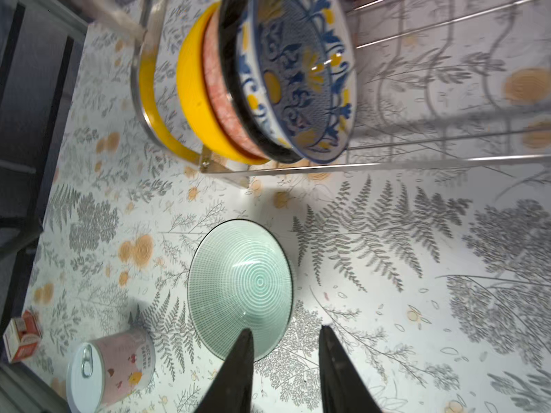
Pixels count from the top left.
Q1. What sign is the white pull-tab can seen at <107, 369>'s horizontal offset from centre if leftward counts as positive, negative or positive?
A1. positive

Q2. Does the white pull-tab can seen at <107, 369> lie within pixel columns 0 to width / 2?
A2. yes

